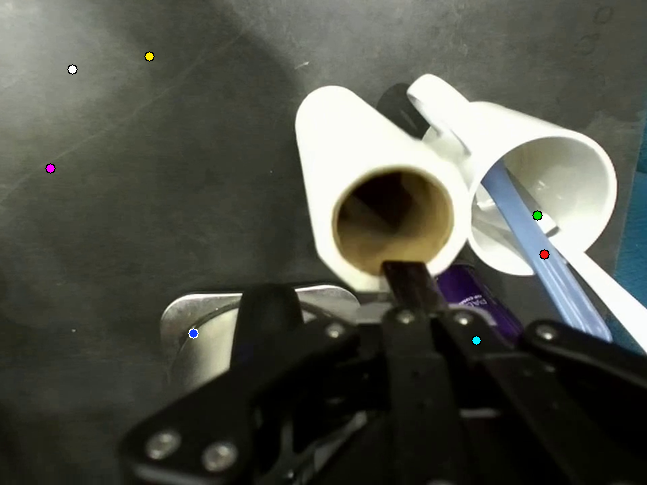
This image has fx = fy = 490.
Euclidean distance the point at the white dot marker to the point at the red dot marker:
0.317 m.
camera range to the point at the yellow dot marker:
0.323 m.
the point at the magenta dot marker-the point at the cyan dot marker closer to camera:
The point at the cyan dot marker.
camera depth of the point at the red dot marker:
0.287 m.
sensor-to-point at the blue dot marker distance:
0.391 m.
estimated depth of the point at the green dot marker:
0.307 m.
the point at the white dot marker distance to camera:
0.321 m.
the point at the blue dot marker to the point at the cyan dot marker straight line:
0.311 m.
